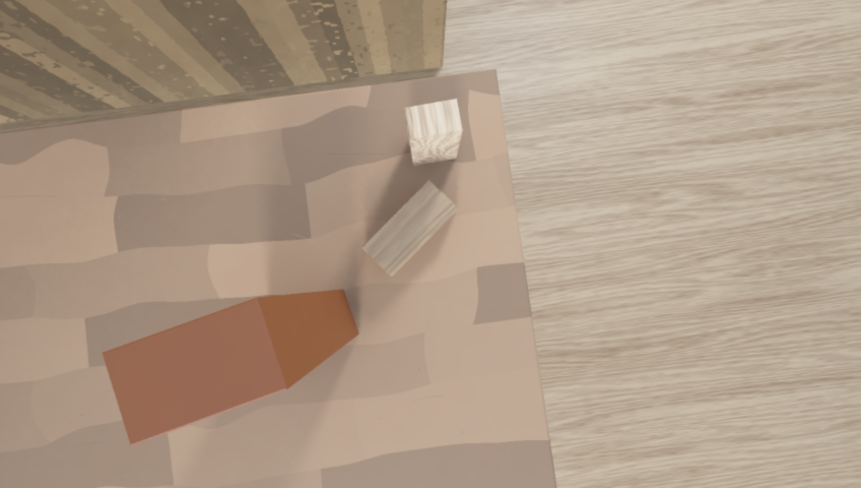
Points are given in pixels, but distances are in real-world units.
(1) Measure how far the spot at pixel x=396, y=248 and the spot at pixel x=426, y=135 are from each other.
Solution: 10.3 centimeters
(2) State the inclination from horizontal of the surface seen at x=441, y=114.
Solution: 0°
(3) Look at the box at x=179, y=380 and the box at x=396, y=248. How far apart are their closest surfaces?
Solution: 3.8 centimeters
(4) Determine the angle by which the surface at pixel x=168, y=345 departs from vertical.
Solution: 90°
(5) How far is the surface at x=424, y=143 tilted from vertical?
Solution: 0°
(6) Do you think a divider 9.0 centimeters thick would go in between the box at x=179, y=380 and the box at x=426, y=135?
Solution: yes
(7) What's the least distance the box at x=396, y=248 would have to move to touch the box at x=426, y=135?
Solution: 2.0 centimeters
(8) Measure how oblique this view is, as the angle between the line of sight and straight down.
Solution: 4°
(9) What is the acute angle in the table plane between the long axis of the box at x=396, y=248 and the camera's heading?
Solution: 41°
